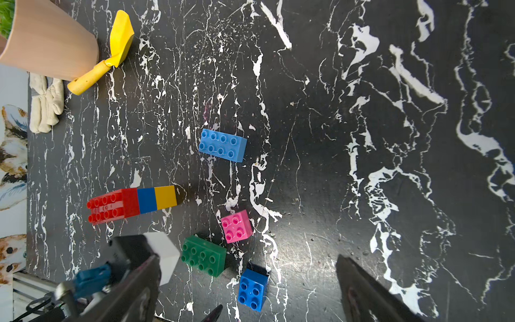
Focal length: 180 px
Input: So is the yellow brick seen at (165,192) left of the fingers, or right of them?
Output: Left, that's it.
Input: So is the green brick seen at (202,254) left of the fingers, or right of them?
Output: Left, that's it.
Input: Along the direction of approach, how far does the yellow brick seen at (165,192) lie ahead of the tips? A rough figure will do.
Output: I'd say 168 mm.
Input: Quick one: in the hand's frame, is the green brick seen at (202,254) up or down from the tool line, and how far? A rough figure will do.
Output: Go 130 mm down.
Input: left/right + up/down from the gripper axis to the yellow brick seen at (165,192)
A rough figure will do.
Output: You'd move 135 mm left and 76 mm down.
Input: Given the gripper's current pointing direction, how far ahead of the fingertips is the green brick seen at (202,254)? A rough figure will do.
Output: Around 108 mm forward.
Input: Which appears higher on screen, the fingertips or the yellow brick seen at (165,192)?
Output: In the photo, the yellow brick seen at (165,192) appears higher than the fingertips.
